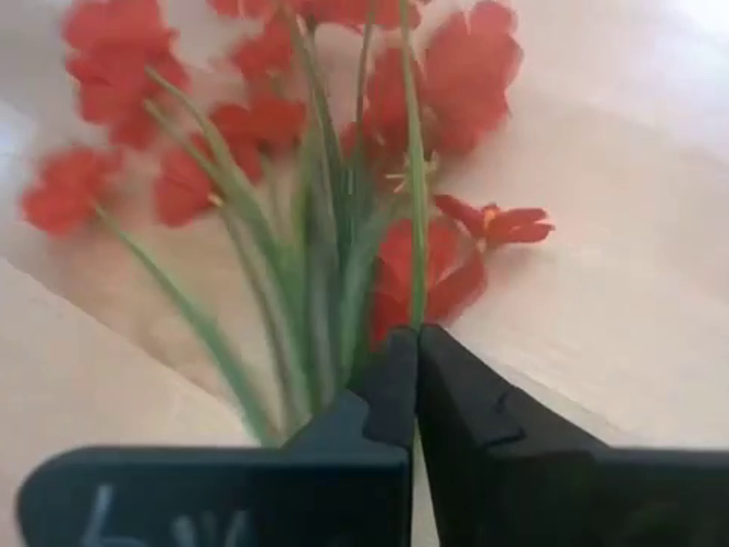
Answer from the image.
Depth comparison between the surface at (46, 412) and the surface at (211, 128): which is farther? The surface at (211, 128).
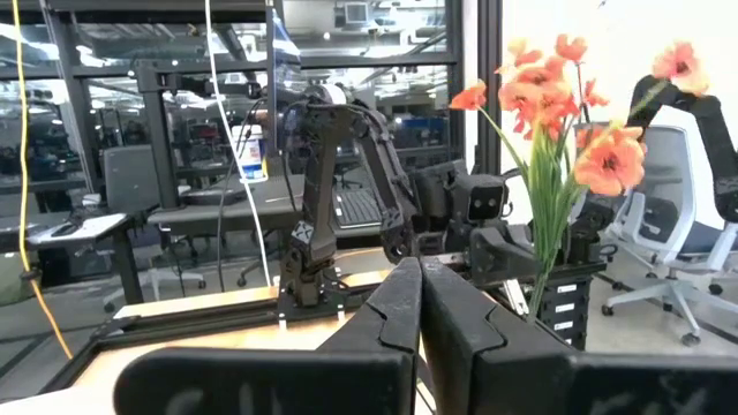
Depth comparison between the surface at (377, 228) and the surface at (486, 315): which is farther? The surface at (377, 228).
